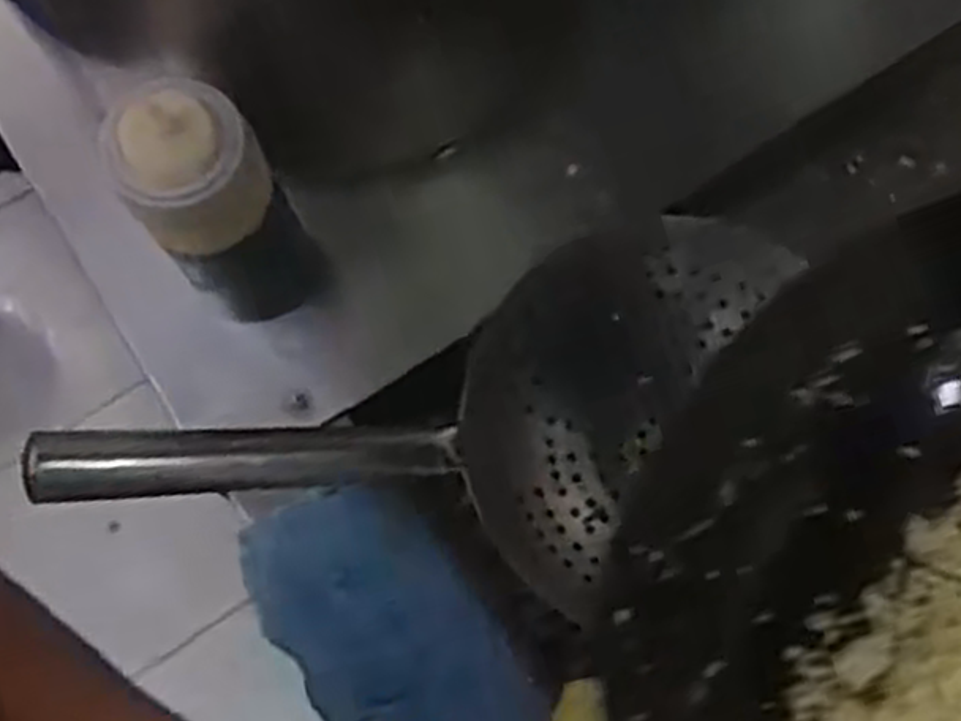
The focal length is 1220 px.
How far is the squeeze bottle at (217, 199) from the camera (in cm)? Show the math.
Endpoints: (139, 80), (276, 321)
Actual size ~ 14.4 cm
Size in the image = sqrt((276 - 139)**2 + (321 - 80)**2) = 277 px
Distance from the camera = focal length * actual size / size in the image = 1220 * 14.4 / 277 = 63.4 cm
